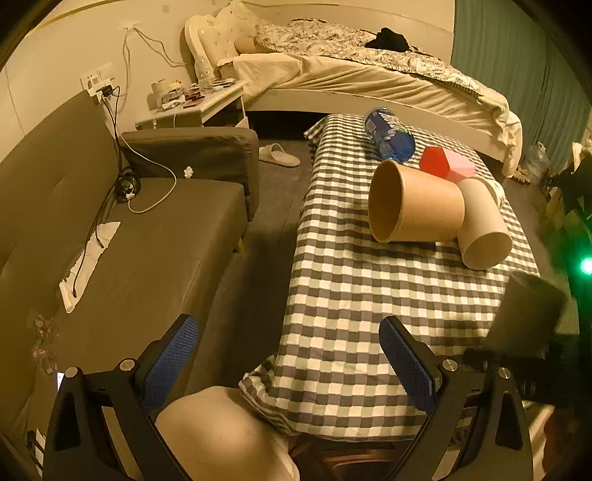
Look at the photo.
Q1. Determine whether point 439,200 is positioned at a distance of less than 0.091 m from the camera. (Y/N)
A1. N

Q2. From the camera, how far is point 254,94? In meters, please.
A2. Close to 1.04 m.

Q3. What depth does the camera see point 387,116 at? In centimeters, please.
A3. About 31 cm from the camera.

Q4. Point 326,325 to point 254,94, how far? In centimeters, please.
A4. About 129 cm.

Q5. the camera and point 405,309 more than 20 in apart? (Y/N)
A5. N

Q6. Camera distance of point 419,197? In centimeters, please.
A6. About 17 cm from the camera.

